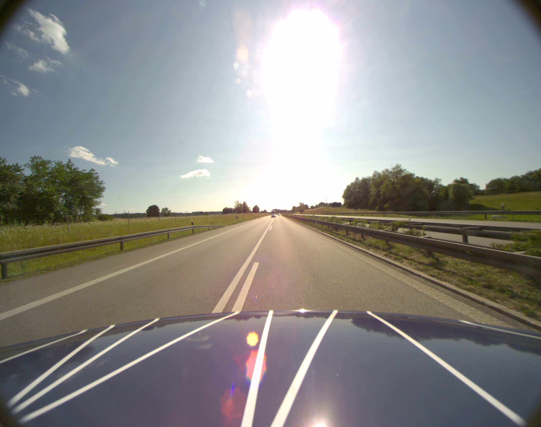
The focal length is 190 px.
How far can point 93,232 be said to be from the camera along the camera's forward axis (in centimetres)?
1383

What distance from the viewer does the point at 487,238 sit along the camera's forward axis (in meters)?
4.41

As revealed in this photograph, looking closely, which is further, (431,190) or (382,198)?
(431,190)

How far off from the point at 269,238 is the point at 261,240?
766mm

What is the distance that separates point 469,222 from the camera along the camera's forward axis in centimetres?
1571

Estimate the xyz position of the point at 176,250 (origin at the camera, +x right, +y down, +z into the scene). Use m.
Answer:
(-4.74, 1.74, 9.49)

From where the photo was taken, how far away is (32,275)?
6003mm

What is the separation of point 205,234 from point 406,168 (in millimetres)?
71914

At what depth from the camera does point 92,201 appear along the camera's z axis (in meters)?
40.3

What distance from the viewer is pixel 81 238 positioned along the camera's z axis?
38.7ft

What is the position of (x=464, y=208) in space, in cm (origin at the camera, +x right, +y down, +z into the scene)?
(8009, -313, 7907)

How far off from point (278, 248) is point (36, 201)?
4185 cm

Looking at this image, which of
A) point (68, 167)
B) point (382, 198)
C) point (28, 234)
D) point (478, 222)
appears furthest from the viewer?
point (382, 198)

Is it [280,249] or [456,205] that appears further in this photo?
[456,205]

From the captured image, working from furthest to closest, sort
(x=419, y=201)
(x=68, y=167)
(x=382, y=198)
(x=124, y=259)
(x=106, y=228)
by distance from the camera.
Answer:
(x=382, y=198)
(x=419, y=201)
(x=68, y=167)
(x=106, y=228)
(x=124, y=259)

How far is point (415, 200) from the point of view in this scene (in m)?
60.5

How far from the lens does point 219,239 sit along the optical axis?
13028mm

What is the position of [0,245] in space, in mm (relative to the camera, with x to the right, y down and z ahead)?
(-13122, 1440, 9181)

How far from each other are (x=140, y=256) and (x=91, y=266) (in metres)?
1.65

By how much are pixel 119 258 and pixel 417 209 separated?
7392cm

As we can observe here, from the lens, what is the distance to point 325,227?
1635cm

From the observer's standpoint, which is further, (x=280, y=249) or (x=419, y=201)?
(x=419, y=201)

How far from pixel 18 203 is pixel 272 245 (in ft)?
144
